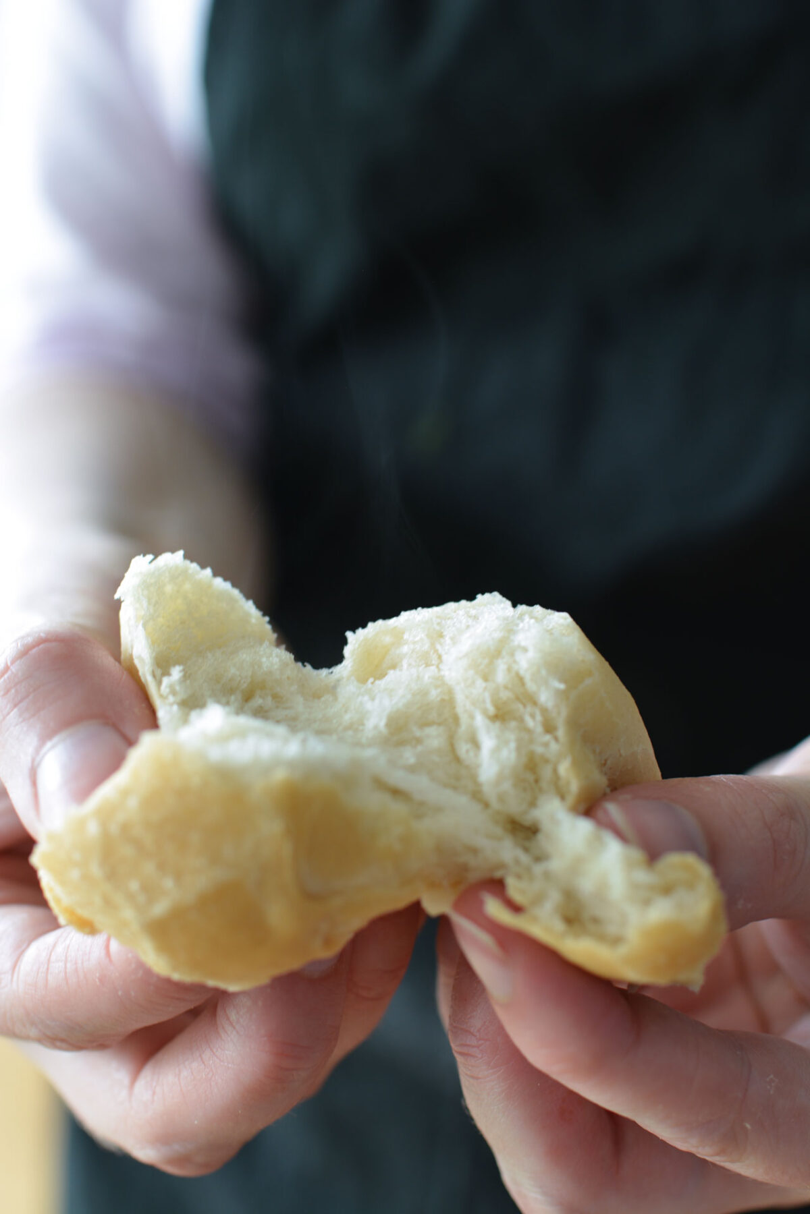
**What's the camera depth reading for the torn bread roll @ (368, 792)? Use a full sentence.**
The distance from the camera to the torn bread roll @ (368, 792) is 188 mm.

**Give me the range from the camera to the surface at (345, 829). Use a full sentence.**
From the look of it, the surface at (345, 829) is 183 mm from the camera.

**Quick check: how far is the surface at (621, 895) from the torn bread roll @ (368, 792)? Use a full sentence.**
The Euclidean distance from the surface at (621, 895) to the torn bread roll @ (368, 792) measures 39 mm.

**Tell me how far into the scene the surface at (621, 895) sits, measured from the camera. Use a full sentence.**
The surface at (621, 895) lies at roughly 182 mm from the camera.

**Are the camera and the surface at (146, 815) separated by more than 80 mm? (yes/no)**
Yes.

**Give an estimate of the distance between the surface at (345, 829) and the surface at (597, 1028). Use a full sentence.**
The straight-line distance between the surface at (345, 829) and the surface at (597, 1028) is 54 mm.

